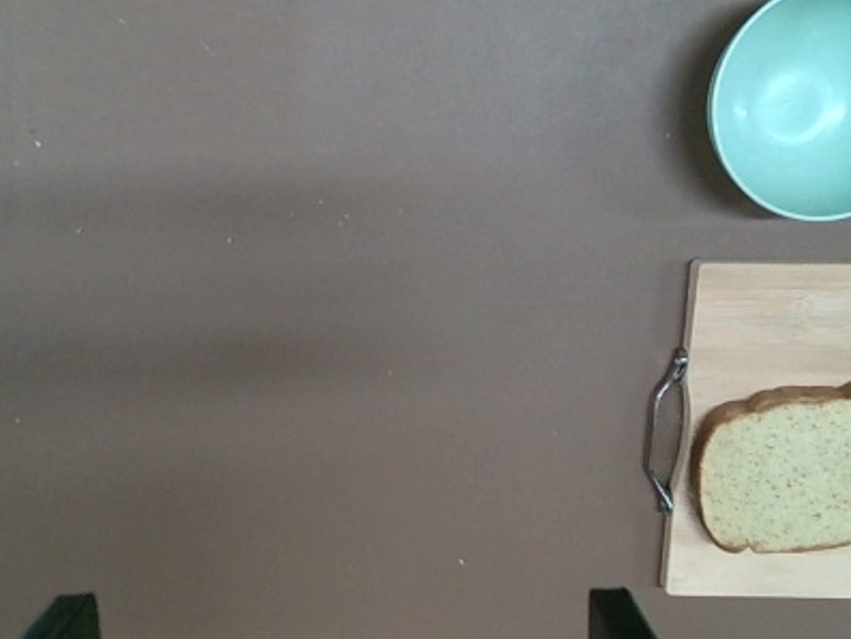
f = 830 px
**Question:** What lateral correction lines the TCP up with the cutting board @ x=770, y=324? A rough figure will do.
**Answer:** Approximately 25 centimeters to the right.

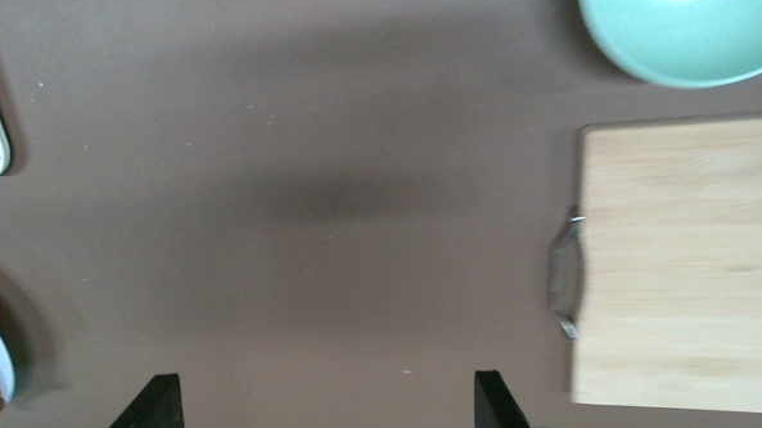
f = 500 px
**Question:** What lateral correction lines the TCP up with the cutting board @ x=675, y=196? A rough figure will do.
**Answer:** Approximately 23 centimeters to the right.

